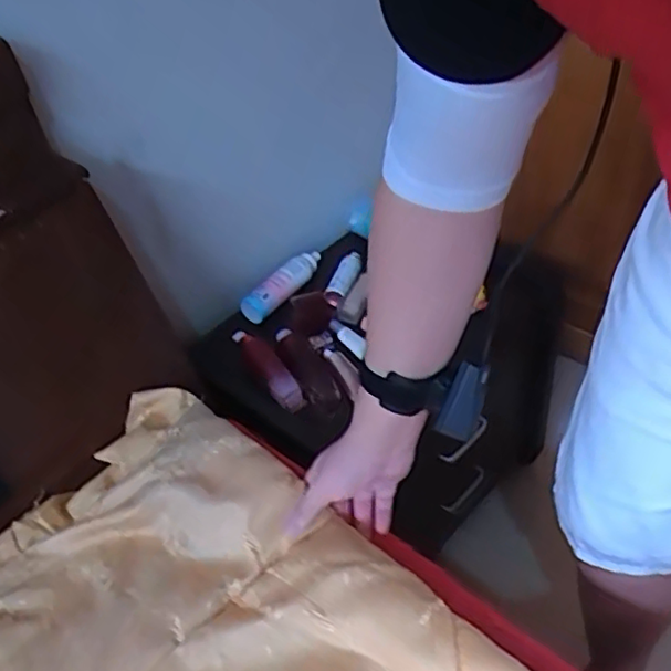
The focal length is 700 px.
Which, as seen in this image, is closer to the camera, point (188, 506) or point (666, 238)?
point (666, 238)

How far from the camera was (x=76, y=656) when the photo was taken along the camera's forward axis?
24.18 inches

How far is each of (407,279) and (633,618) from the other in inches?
21.17

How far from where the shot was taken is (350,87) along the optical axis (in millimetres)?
1175

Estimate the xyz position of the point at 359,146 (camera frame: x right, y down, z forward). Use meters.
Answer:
(0.041, -0.319, 1.190)

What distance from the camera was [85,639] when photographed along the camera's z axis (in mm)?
625

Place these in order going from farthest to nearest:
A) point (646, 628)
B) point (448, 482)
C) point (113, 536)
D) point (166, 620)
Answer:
1. point (448, 482)
2. point (646, 628)
3. point (113, 536)
4. point (166, 620)

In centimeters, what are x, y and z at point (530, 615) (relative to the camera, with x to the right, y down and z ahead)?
(32.2, 46.3, 115.0)

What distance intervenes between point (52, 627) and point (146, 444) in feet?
0.678

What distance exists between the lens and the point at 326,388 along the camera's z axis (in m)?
0.915

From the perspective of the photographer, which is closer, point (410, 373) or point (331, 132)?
point (410, 373)

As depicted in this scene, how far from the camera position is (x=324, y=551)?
2.166ft

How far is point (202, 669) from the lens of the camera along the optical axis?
603 mm

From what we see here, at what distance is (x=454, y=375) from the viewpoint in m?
0.600

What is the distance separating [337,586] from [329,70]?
0.842m

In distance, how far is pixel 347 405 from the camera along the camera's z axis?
90.6cm

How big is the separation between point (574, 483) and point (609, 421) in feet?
0.320

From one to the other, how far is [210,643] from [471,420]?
306mm

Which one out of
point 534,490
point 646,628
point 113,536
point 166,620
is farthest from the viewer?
point 534,490

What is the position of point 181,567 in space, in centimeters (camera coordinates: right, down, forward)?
(-15.1, 22.8, 67.8)

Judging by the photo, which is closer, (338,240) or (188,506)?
(188,506)

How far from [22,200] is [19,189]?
0.012 metres

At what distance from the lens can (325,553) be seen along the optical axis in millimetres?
656
